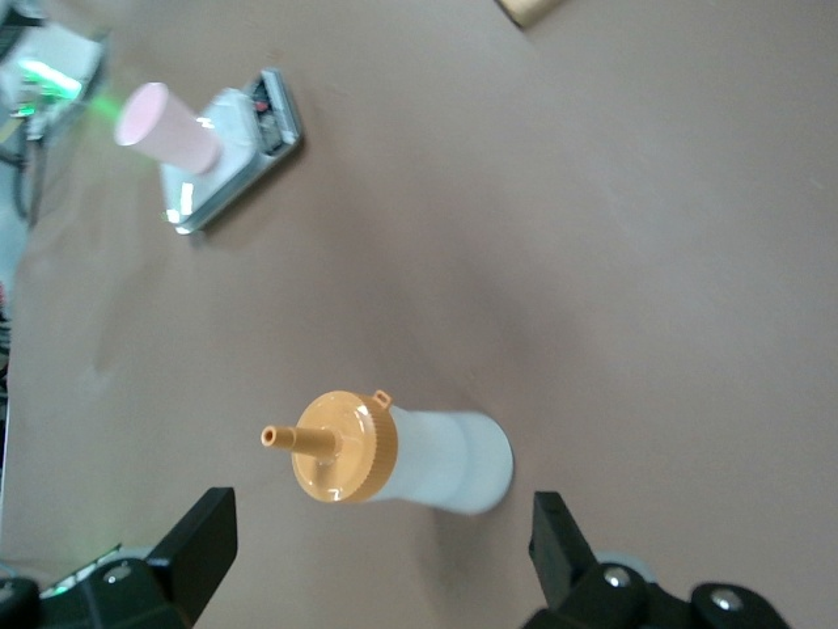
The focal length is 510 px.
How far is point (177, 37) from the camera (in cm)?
84.8
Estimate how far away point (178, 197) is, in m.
0.62
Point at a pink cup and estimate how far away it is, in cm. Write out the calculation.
Pixel: (155, 125)
Edges: (159, 160), (183, 102)
Span in pixels = sqrt((183 - 159)^2 + (160 - 102)^2) = 63 px
Actual span: about 6.9 cm
Distance = focal length * actual span / span in pixels = 510 * 6.9 / 63 = 55.9 cm
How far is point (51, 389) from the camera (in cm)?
71.3
